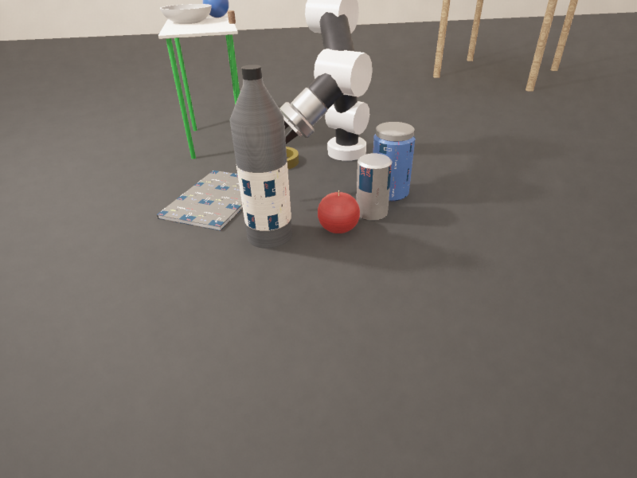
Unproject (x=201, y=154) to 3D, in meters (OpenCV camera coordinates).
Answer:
(-0.323, -0.232, 1.137)

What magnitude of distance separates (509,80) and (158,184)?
1.456 metres

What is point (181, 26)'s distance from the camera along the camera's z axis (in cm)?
102.0

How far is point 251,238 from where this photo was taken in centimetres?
77.2

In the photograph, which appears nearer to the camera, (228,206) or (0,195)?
(228,206)

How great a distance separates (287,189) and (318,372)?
331mm

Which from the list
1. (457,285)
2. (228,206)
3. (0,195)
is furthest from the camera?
(0,195)

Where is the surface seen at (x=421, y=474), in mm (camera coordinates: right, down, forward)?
(108, 247, 432)

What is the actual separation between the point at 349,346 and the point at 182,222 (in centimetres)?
46.1

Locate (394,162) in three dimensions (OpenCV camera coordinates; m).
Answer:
(0.156, -0.156, 0.844)

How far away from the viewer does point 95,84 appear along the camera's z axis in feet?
5.927

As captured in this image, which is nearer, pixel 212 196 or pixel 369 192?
pixel 369 192

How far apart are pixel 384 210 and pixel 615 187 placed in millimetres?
550

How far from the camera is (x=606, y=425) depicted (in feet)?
1.545

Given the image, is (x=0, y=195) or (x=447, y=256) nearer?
(x=447, y=256)

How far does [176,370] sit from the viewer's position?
548mm

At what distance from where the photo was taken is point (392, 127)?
84.6 centimetres

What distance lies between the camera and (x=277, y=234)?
2.484ft

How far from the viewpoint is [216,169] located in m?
1.059

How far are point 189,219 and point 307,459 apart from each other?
544mm

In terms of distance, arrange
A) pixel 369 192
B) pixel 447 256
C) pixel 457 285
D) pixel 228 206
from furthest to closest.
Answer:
pixel 228 206
pixel 369 192
pixel 447 256
pixel 457 285

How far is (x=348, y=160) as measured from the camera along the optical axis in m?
1.074

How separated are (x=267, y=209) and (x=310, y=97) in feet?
0.796
